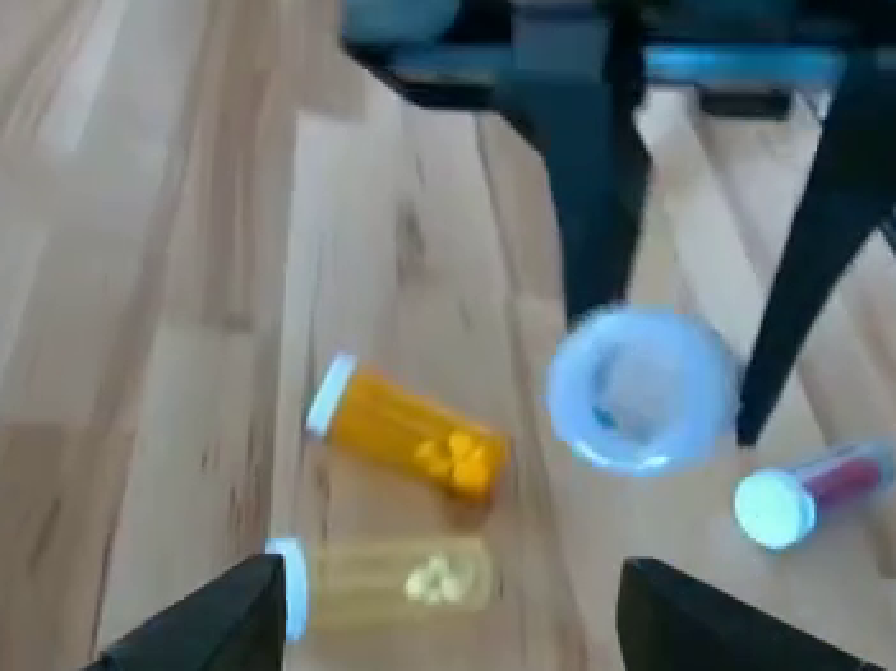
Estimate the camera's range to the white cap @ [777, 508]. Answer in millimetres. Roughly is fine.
About 281mm
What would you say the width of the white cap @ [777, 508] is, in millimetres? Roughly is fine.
About 27mm
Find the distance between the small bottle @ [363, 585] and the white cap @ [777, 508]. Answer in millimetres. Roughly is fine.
About 147mm
